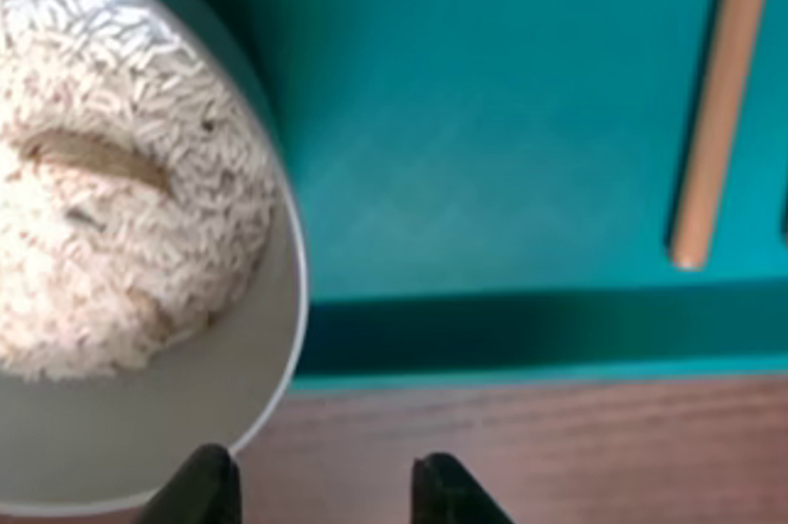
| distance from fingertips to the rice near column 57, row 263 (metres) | 0.092 |
